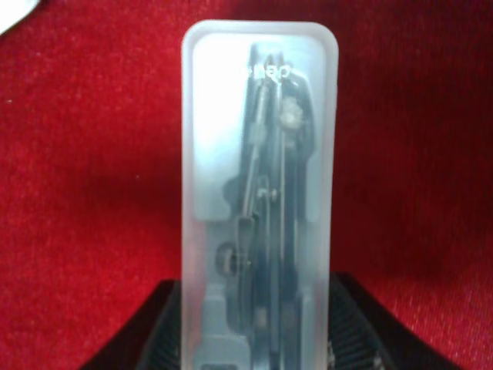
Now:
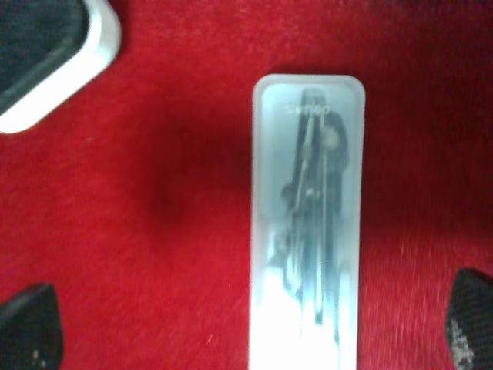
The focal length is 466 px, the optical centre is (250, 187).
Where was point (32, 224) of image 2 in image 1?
out of view
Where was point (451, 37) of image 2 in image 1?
out of view
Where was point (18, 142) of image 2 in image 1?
out of view
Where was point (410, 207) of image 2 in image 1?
[385, 194]
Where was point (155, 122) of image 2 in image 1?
[92, 83]
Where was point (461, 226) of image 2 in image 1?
[441, 217]
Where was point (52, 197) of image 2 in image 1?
out of view
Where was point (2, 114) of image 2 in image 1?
out of view
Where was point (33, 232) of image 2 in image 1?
out of view
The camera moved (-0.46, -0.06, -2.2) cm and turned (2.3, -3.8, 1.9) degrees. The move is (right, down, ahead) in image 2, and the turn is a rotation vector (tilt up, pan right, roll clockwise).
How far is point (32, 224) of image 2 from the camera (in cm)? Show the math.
Match in image 1: out of view, so can't triangulate
Depth by eye ≈ 16.4 cm
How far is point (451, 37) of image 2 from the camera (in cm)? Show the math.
Match in image 1: out of view, so can't triangulate
Depth by eye ≈ 14.7 cm
